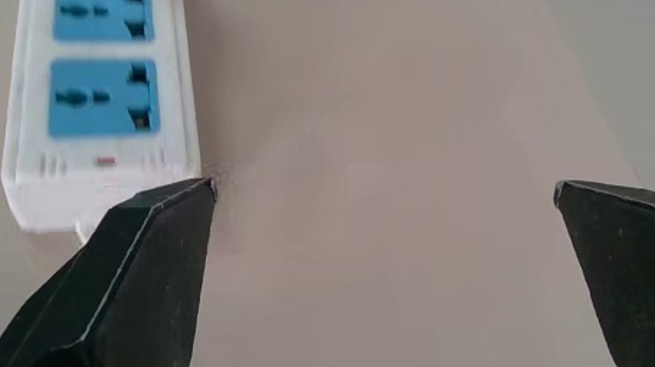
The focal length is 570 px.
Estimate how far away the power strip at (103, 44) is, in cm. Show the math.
Real size ≈ 5.9 cm
Edge pixels: (15, 44), (186, 44)
Apparent size = 186 − 15 = 171 px
Distance = focal length × real size ÷ apparent size = 570 × 5.9 ÷ 171 = 19.7 cm
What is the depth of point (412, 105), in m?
0.27
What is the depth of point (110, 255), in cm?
6.7
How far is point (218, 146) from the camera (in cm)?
22.8
